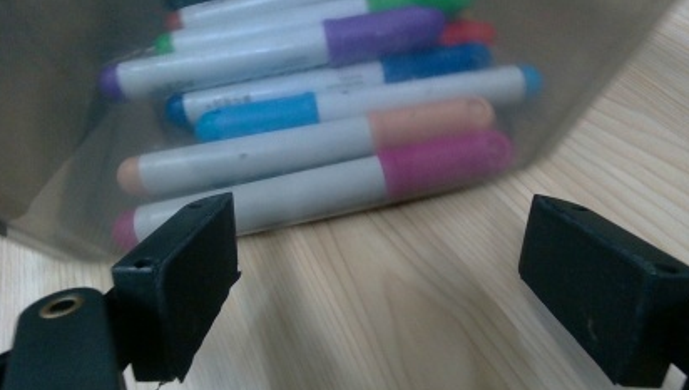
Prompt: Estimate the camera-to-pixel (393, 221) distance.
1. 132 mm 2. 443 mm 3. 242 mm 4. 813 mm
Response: 1

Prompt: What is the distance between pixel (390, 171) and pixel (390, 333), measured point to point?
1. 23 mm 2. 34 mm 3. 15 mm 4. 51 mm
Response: 4

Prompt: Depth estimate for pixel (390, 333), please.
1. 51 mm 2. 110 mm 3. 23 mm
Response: 2

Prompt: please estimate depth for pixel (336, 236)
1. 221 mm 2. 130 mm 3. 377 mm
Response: 2

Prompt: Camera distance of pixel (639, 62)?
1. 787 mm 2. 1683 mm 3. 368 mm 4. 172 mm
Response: 4

